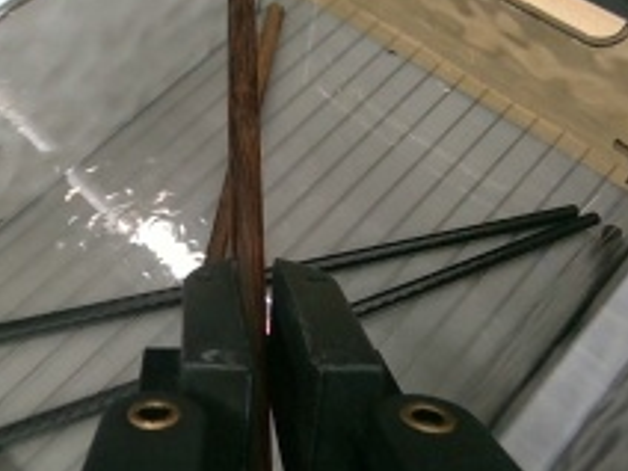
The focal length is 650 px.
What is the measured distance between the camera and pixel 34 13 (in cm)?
16.8

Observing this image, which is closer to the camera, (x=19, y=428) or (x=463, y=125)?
(x=19, y=428)

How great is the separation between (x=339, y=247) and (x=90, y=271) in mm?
83

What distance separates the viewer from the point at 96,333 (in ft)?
0.640

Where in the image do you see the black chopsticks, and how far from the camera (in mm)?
(448,238), 221 mm

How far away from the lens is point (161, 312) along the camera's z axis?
7.91 inches

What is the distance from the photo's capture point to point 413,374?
0.655 feet

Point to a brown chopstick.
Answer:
(244,87)

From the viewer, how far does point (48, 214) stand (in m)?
0.214

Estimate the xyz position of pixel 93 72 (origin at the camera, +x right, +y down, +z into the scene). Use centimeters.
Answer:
(-7.2, -5.4, 20.4)

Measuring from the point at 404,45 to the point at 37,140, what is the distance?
145 mm

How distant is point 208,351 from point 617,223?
0.625 feet

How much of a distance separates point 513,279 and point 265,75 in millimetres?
114

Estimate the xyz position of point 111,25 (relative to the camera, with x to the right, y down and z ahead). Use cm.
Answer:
(-6.4, -6.7, 19.8)

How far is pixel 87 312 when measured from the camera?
7.67 inches

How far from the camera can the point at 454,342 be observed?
20.6 cm

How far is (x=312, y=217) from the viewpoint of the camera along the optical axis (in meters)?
0.223

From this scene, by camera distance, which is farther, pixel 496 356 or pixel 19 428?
pixel 496 356
